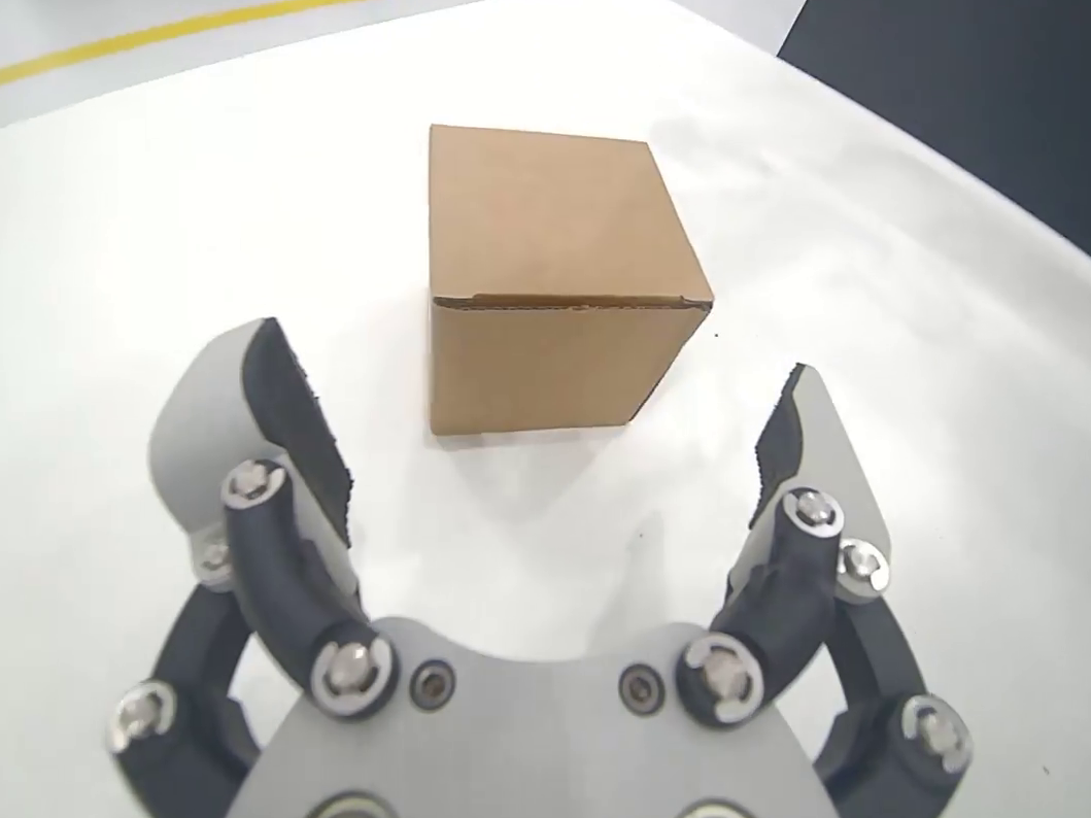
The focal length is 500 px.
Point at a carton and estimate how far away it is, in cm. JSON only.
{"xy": [554, 278], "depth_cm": 14.0}
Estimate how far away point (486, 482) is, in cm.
18.8
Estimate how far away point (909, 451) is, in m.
0.228
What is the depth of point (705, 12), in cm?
231.1
